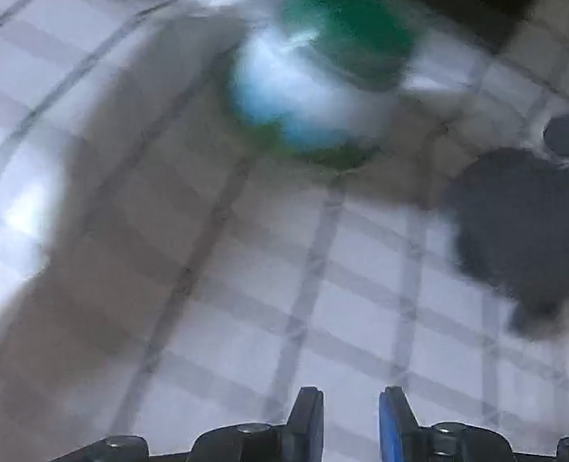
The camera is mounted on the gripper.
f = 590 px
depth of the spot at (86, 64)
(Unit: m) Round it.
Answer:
0.23 m
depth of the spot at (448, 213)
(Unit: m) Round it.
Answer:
0.34 m
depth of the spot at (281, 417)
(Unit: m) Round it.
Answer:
0.21 m
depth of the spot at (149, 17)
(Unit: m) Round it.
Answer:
0.25 m
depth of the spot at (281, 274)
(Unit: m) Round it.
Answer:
0.26 m
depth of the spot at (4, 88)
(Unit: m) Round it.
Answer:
0.20 m
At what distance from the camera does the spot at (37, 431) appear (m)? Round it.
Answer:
0.17 m
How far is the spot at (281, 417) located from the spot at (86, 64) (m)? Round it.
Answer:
0.16 m
